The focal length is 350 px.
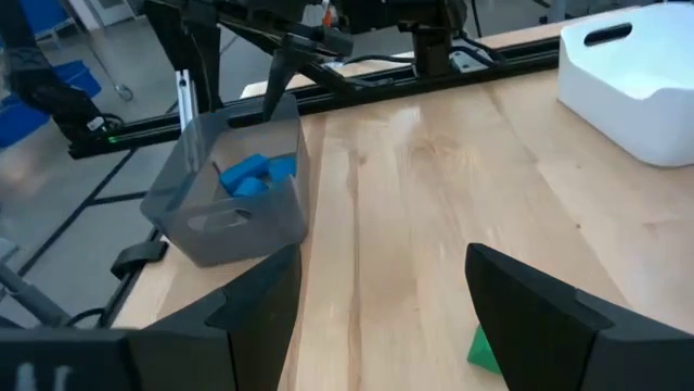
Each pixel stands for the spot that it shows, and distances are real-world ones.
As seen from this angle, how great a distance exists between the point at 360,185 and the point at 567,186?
20.5cm

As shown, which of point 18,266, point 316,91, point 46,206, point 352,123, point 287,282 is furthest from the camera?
point 46,206

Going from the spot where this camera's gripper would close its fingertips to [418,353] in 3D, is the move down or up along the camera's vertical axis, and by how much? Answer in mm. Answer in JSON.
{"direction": "down", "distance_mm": 90}

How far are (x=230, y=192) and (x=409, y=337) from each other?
28.2cm

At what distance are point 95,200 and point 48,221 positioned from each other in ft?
0.92

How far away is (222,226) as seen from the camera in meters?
0.31

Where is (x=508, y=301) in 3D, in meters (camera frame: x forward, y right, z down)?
(0.081, 0.037, 0.024)

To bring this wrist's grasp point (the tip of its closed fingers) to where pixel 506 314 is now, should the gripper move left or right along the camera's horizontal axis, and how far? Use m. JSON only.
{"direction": "right", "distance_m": 0.027}

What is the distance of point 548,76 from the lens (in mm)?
488

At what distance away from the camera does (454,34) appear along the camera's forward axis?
0.50m

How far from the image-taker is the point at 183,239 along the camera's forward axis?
0.32 meters

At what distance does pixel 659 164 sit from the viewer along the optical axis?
0.32 m

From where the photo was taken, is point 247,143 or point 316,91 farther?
point 316,91

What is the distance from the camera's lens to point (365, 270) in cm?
30.5

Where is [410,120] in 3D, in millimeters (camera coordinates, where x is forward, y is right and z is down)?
(482, 84, -105)

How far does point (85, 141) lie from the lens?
602 mm

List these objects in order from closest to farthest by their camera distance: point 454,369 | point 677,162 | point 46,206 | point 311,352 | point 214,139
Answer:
point 454,369
point 311,352
point 677,162
point 214,139
point 46,206

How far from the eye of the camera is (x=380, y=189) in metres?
0.38

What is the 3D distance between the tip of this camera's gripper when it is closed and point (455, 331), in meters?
0.17

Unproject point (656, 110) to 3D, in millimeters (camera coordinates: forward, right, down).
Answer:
(294, 261, -73)

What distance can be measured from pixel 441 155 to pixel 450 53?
198mm

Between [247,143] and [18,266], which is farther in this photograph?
[18,266]

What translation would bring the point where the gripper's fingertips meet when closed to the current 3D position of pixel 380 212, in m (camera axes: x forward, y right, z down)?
(0.248, 0.021, -0.003)

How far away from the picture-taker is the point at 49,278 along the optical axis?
5.629ft

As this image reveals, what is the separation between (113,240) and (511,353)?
2182 millimetres

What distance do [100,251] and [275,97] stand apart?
6.344ft

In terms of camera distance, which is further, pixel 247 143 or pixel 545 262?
pixel 247 143
